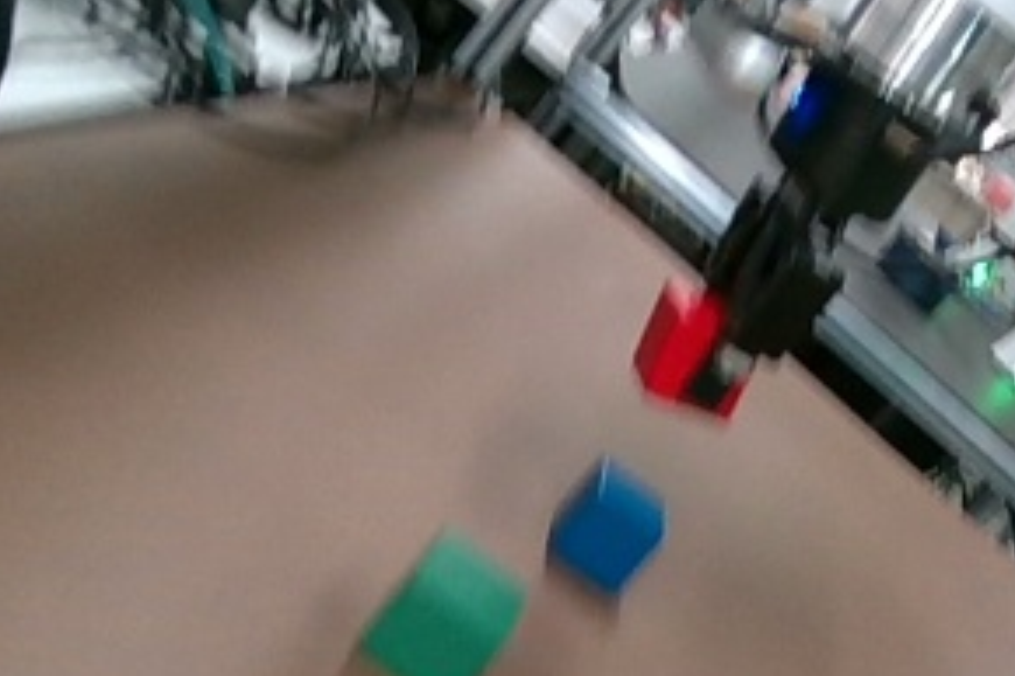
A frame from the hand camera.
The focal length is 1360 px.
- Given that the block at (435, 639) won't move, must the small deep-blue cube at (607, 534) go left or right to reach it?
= left
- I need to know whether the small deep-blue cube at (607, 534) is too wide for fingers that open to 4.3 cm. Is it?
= yes
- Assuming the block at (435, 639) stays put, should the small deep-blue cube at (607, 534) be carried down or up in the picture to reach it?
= down
